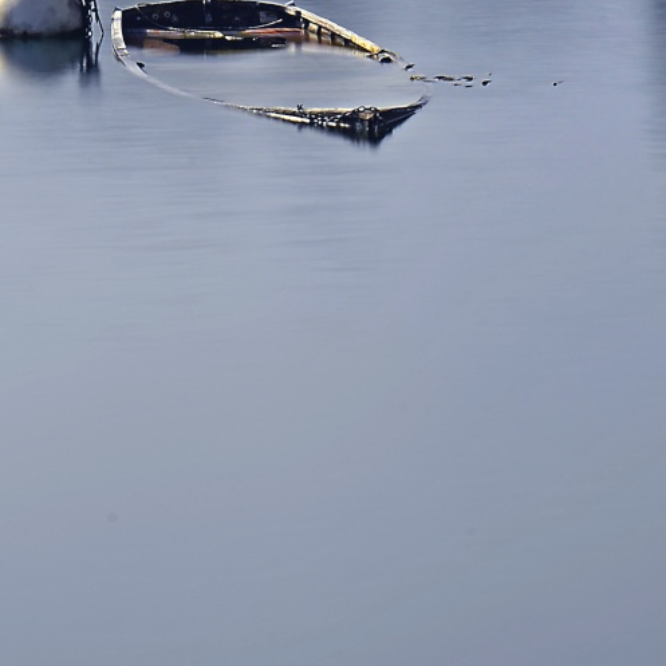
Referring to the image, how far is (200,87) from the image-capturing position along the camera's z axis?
170 ft

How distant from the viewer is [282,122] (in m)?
46.3

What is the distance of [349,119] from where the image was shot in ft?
148

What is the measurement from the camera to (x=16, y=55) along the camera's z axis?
196 feet

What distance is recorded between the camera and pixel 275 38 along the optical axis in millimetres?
58310

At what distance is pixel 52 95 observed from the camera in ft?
172

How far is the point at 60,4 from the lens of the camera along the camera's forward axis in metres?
61.6

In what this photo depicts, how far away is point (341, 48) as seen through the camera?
56.4 metres
